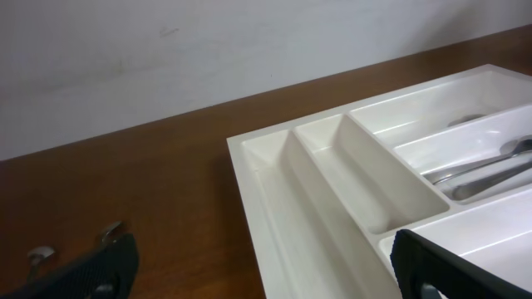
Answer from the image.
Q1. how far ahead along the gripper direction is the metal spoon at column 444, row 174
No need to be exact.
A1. ~20 cm

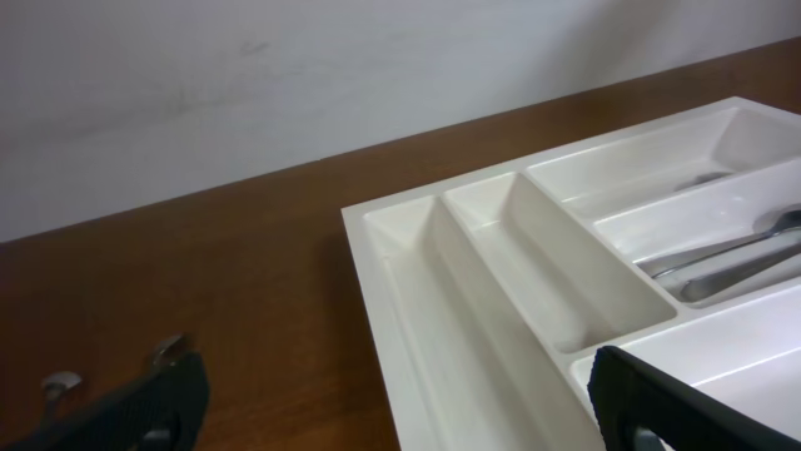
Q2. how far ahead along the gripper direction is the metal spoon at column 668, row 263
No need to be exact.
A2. ~20 cm

